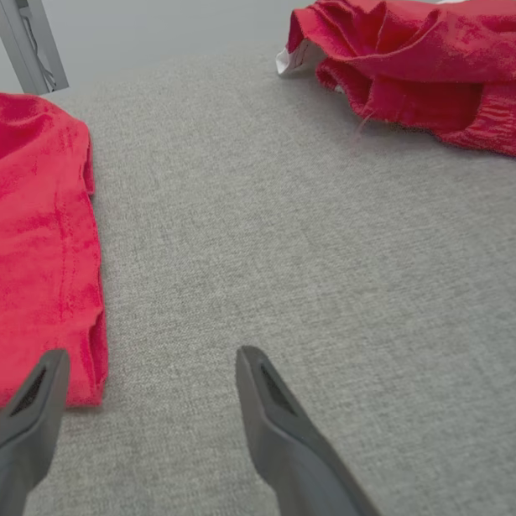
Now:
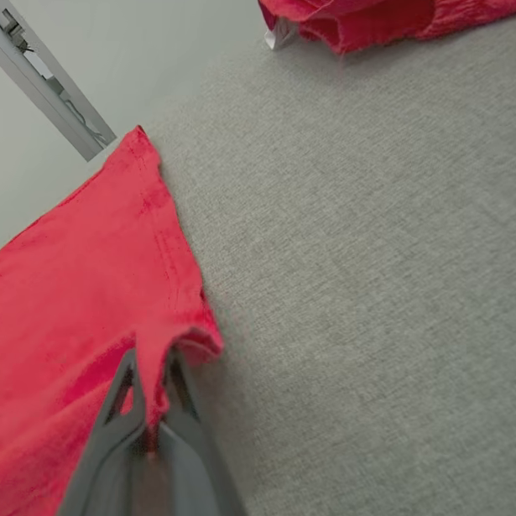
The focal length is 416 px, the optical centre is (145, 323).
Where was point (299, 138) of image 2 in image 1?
[291, 189]
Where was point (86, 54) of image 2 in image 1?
out of view
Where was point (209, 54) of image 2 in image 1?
[193, 46]
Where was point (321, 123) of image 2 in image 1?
[320, 183]
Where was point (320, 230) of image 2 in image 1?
[295, 313]
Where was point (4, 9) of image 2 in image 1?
out of view
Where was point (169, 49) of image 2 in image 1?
[155, 20]
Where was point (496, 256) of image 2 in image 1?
[481, 428]
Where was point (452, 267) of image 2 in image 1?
[434, 423]
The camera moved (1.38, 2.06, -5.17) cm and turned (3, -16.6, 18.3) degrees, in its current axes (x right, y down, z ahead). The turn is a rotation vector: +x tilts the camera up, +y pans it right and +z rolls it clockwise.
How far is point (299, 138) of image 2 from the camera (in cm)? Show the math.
In image 1: (291, 189)
Lens distortion: small
With the camera's turn undone = (291, 189) rotated by (-3, 16.6, -18.3) degrees = (383, 131)
Shift in x = 383 − 299 = 84 px
Pixels from centre = 383 − 145 = 238 px
Depth = (focal length × move right − pixels from centre × move ahead) / shift = (416 × 1.38 − 238 × (-5.17)) / 84 = (574.08 − (-1230.46)) / 84 = 1804.54 / 84 = 21.5 cm
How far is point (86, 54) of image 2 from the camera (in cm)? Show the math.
In image 1: out of view, so can't triangulate
Depth ≈ 62.1 cm
